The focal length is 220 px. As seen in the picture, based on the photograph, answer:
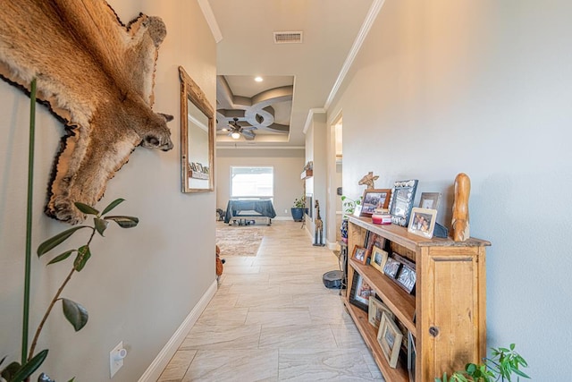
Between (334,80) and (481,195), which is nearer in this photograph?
(481,195)

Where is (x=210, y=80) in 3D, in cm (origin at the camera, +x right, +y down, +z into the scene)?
(-77, -114, 228)

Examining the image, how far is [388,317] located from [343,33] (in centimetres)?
268

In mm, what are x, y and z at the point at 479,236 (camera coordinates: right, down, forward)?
(887, 209, 1019)

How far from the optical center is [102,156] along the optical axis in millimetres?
825

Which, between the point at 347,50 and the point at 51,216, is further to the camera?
the point at 347,50

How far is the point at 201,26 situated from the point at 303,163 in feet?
22.2

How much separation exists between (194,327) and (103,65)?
1.84 m

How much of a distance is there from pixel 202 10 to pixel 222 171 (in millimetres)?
6667

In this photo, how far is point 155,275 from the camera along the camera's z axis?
4.36ft

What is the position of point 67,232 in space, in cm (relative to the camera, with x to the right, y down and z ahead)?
(-51, 10, 52)

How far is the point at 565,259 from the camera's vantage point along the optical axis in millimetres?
726

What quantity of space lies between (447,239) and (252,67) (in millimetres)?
3044

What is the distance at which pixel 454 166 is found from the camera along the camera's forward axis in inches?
45.2

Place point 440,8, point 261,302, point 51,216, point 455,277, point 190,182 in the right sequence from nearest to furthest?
point 51,216 → point 455,277 → point 440,8 → point 190,182 → point 261,302

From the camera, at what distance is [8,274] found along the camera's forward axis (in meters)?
0.62

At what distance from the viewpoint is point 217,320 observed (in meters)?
1.90

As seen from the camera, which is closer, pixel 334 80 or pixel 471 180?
pixel 471 180

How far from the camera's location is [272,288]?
2486mm

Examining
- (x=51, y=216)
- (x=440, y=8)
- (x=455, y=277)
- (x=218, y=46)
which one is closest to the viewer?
(x=51, y=216)

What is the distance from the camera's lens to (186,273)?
173 cm

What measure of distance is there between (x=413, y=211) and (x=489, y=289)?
439 millimetres

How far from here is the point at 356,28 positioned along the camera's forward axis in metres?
2.31
